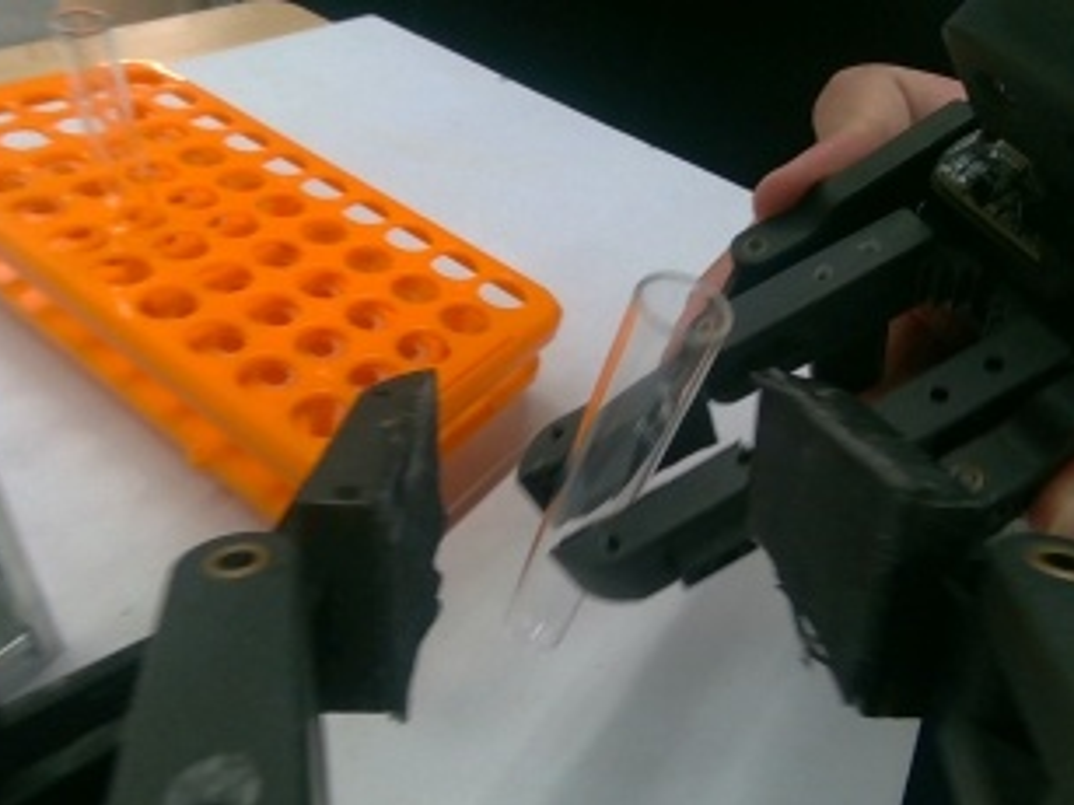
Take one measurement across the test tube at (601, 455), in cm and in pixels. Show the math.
Actual size ≈ 1.3 cm
Edges: (574, 441), (646, 478)
Size in pixels = √((646 - 574)² + (478 - 441)²) = 81 px
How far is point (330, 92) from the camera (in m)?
0.471
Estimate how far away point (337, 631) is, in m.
0.076
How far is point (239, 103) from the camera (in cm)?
43.9
